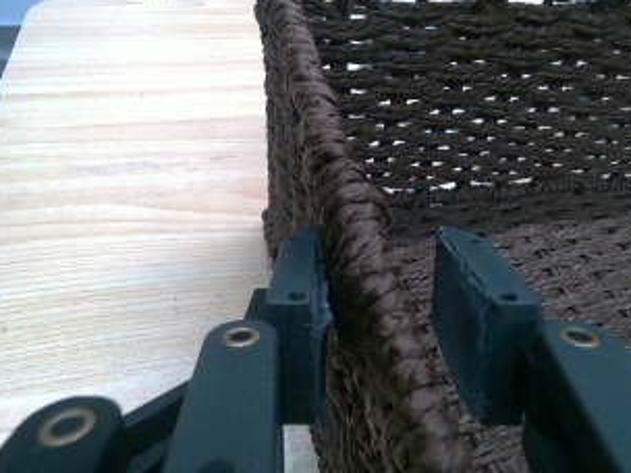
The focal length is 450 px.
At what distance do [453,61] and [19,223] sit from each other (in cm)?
21.7

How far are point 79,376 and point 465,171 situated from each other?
0.20 meters

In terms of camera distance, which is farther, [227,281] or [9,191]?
[9,191]

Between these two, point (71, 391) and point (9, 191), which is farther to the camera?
point (9, 191)

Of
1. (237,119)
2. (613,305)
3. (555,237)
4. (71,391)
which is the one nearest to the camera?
(71,391)

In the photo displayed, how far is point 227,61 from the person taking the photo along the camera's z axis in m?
0.33

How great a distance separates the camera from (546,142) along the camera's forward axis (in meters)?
0.22

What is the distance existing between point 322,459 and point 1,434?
11.6cm

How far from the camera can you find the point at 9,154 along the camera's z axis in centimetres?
25.6

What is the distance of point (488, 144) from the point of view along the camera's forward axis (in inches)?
8.60

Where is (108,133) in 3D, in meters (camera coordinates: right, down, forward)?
(-0.122, -0.061, 0.273)

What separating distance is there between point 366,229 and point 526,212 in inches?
7.43

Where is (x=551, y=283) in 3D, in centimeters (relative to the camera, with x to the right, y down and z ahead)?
(11.4, 2.3, 21.2)

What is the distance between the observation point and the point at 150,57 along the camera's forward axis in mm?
328

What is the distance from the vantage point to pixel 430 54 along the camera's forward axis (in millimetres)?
182

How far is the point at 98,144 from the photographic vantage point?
0.873ft

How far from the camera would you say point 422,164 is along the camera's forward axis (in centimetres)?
21.9

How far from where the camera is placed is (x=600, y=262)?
0.22 m

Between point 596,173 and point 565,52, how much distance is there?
0.269 ft

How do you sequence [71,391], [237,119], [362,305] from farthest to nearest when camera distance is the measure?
[237,119] → [71,391] → [362,305]

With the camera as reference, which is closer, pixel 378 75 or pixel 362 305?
pixel 362 305

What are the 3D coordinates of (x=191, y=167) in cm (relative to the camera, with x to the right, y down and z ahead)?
(-7.0, -3.9, 25.9)

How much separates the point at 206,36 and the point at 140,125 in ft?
0.38
